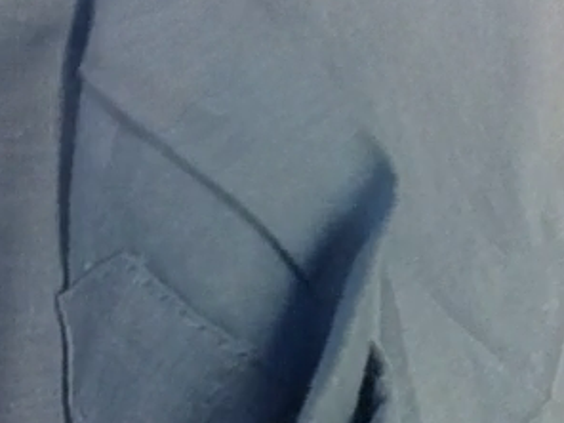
[request] I'd like the distance from the camera to the spot at 446,20.
[reply] 13.9 cm
[request] How much distance separates the camera from the spot at 67,126?
[reply] 10.7 cm
[request] Quick one: depth of the spot at 524,0?
[reply] 14.9 cm
